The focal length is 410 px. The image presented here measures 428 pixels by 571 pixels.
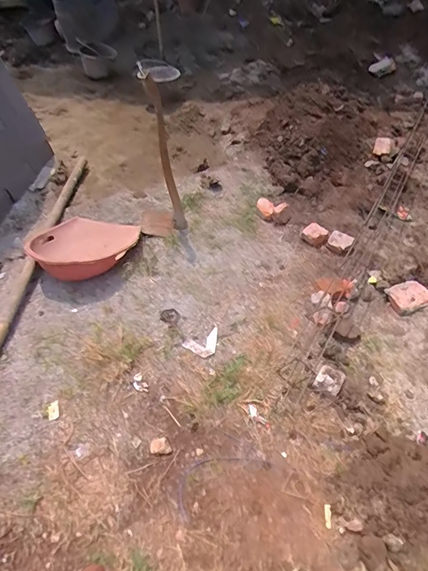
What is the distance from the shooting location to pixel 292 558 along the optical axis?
108.4cm

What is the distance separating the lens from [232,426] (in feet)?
4.18

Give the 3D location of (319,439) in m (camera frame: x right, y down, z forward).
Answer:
(0.322, 0.470, 1.252)

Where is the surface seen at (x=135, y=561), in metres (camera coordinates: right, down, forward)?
(-0.206, 0.727, 1.083)

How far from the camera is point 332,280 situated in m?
1.54

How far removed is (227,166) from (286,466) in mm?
1441

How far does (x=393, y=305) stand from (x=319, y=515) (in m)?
0.79

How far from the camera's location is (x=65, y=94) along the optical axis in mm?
2113

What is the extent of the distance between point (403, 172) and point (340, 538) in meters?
1.47

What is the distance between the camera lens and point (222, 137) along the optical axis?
2.26 meters

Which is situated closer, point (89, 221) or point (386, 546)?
point (386, 546)

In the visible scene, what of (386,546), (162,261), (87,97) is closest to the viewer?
(386,546)

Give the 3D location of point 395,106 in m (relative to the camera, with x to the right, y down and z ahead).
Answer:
(1.026, -1.007, 2.317)

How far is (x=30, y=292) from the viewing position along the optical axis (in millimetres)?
1576

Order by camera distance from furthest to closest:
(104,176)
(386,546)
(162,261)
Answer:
1. (104,176)
2. (162,261)
3. (386,546)

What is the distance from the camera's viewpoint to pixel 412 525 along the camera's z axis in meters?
1.11

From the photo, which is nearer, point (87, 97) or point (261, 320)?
point (261, 320)

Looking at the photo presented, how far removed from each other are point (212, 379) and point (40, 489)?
588 mm

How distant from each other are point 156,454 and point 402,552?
0.71 metres

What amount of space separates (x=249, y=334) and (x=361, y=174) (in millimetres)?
1044

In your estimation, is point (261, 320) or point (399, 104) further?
point (399, 104)

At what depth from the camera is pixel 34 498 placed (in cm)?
115.3

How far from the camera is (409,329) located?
1.50m
